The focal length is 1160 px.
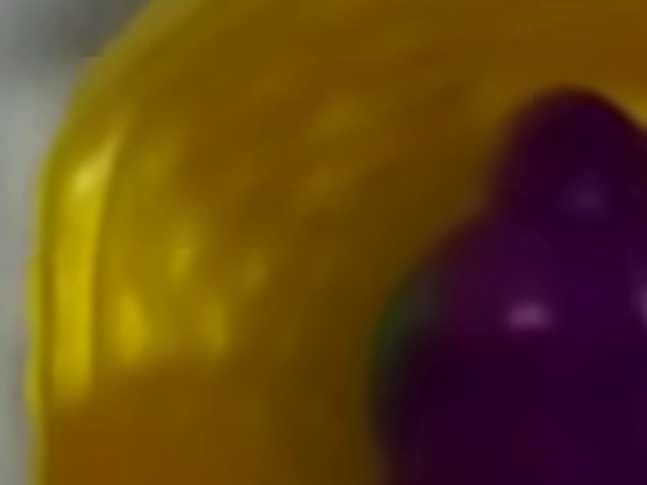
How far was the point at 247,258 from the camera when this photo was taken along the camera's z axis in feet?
0.721

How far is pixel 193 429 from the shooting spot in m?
0.214

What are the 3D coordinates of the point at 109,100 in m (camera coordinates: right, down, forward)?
(-0.036, -0.023, 0.189)

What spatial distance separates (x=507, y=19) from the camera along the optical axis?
20.8 cm

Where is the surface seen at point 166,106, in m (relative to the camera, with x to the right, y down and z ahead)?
(-0.027, -0.023, 0.194)

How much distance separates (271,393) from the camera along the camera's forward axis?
0.227m

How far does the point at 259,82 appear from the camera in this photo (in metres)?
0.203

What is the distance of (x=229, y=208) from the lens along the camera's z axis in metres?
0.213

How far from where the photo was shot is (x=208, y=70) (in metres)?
0.195

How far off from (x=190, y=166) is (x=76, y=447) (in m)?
0.053

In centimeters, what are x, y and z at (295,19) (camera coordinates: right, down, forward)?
(-0.5, -3.8, 19.5)

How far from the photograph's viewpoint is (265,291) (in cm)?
22.5

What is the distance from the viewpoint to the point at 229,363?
0.220 meters
